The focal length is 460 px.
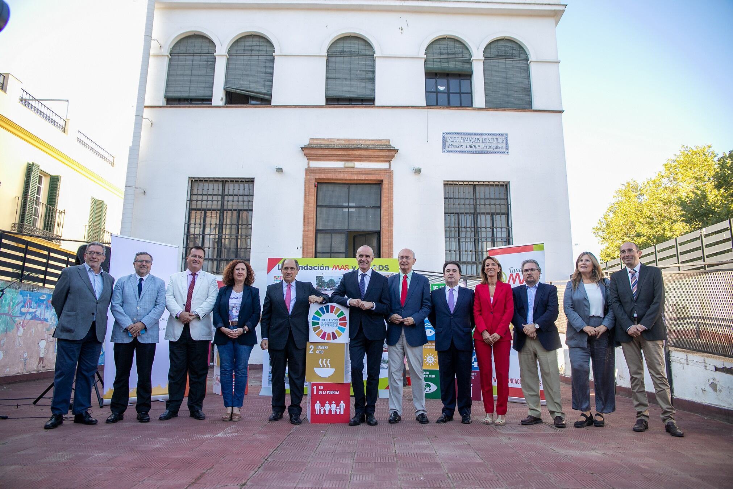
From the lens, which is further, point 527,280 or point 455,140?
point 455,140

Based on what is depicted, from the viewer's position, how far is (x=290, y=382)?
18.8 feet

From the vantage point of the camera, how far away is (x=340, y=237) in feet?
40.1

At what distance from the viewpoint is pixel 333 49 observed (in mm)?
13180

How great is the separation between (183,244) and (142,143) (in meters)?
3.09

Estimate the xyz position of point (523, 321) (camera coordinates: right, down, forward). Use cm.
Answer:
(200, 98, 582)

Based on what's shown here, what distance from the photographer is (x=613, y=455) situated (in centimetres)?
403

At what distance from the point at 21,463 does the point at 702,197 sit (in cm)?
3105

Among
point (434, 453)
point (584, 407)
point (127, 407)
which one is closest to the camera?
point (434, 453)

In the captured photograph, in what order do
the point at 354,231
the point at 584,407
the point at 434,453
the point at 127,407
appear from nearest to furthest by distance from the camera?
the point at 434,453 → the point at 584,407 → the point at 127,407 → the point at 354,231

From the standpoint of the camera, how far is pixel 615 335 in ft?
18.1

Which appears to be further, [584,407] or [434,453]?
[584,407]

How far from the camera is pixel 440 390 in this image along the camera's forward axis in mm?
7137

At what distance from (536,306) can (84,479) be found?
16.1 ft

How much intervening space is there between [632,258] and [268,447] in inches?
182

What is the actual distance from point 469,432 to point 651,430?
82.4 inches

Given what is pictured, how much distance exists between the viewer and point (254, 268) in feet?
38.9

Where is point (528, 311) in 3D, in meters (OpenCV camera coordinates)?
(2.06, 0.86, 5.82)

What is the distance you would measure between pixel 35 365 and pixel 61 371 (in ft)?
18.5

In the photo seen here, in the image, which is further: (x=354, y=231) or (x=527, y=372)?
(x=354, y=231)

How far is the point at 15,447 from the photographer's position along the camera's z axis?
4.18 metres

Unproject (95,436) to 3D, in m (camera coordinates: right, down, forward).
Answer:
(-2.79, 1.97, 4.71)

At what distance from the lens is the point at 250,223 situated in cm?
1227
